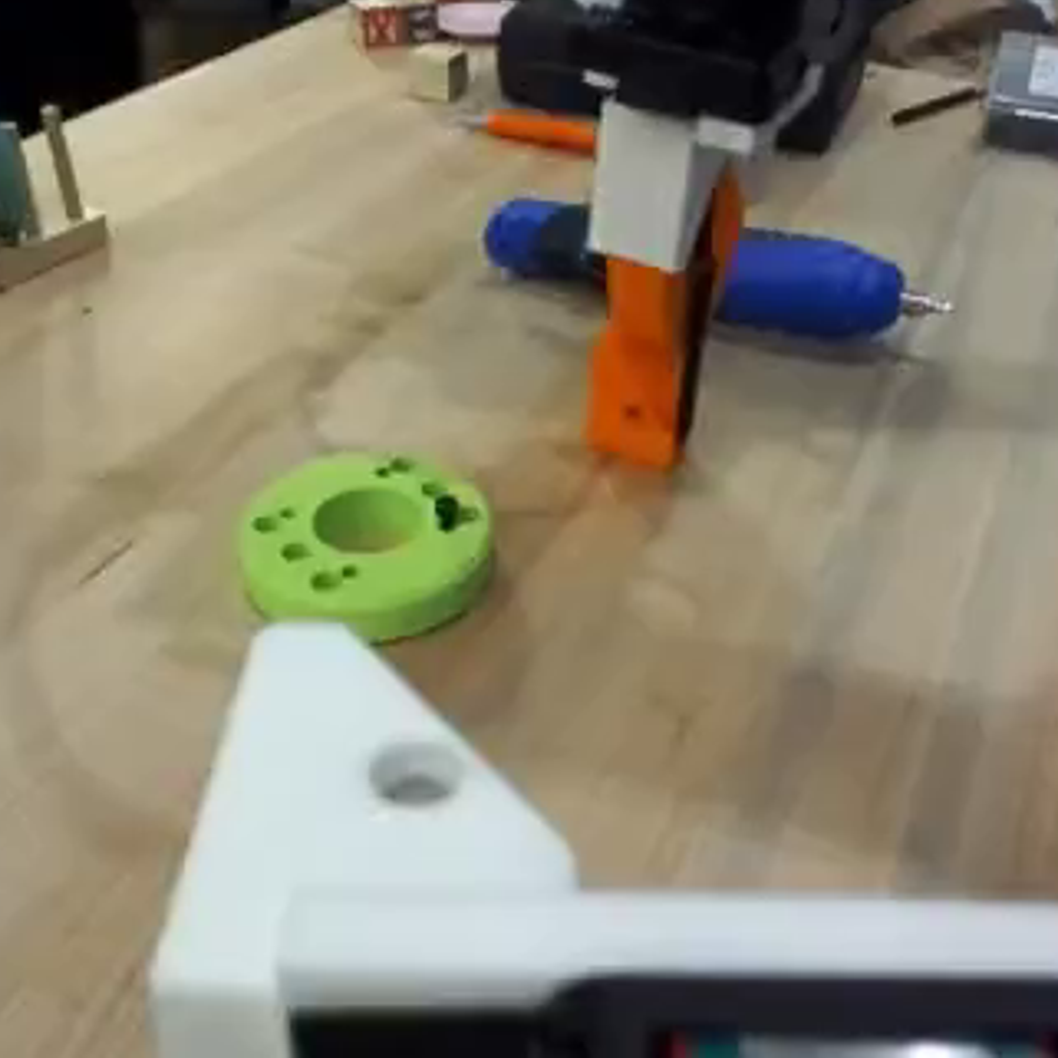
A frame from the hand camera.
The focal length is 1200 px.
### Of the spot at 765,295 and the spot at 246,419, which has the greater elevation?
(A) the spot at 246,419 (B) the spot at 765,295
B

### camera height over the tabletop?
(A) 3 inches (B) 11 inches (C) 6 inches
B

